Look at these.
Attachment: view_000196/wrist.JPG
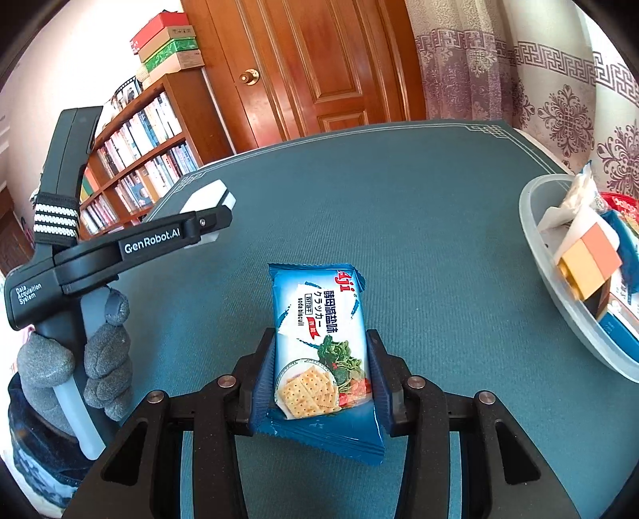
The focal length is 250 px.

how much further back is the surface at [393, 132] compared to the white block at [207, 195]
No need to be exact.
7 inches.
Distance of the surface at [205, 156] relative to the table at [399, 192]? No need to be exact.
34 inches.
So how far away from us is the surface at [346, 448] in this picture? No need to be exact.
3 inches.
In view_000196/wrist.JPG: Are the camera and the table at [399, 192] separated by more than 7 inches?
Yes.
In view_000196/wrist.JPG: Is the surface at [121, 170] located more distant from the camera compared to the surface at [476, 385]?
Yes.
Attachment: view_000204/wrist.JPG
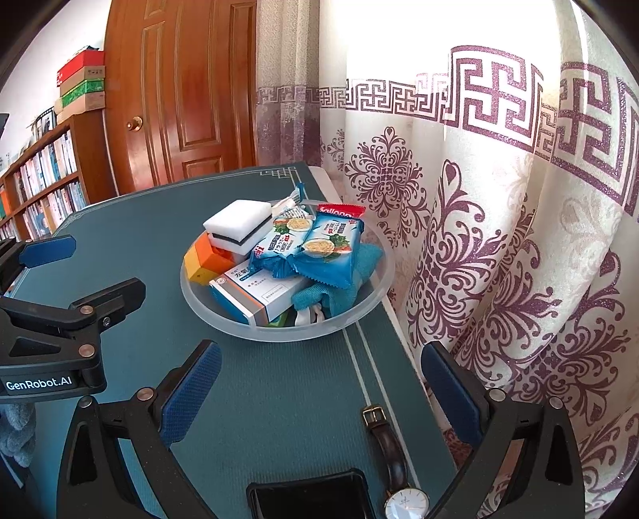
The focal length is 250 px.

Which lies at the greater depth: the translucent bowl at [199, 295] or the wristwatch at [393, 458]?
The translucent bowl.
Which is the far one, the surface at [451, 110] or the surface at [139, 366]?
The surface at [139, 366].
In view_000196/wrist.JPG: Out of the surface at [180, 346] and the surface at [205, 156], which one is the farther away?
The surface at [205, 156].
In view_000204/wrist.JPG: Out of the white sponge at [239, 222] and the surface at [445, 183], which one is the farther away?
The white sponge at [239, 222].
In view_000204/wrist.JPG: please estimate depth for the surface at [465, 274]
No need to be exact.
5 inches.
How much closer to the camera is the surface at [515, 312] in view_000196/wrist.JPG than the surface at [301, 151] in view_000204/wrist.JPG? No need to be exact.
18 inches.
